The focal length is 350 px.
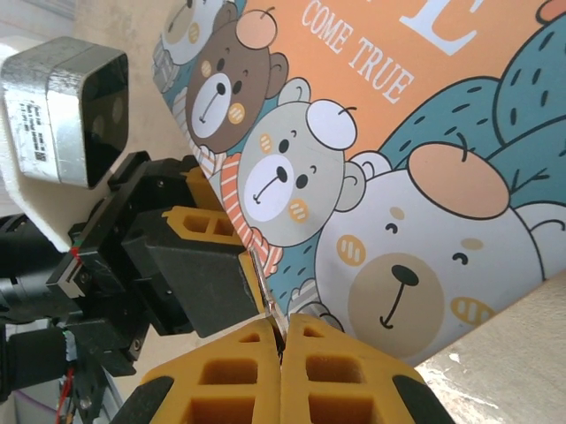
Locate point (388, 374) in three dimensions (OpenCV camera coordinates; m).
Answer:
(0.020, 0.031, 0.064)

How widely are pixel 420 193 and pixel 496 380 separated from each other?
0.316 ft

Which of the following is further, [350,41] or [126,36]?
[126,36]

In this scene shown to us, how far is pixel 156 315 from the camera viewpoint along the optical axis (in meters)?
0.155

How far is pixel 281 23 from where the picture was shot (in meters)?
0.107

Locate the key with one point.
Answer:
(270, 309)

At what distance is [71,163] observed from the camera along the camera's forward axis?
0.378ft

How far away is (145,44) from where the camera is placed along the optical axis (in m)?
0.343

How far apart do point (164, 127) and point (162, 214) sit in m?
0.189

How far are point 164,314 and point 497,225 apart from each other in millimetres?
141

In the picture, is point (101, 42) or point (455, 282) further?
point (101, 42)

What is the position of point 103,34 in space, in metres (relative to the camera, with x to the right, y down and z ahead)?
(-0.227, -0.220, 0.427)

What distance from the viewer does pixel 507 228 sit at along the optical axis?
6.6cm

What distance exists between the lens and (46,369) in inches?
15.72

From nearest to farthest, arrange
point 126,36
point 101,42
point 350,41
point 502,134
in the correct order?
point 502,134, point 350,41, point 126,36, point 101,42

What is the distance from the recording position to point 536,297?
0.392 ft

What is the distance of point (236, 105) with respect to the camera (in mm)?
121

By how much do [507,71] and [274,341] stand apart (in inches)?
2.88
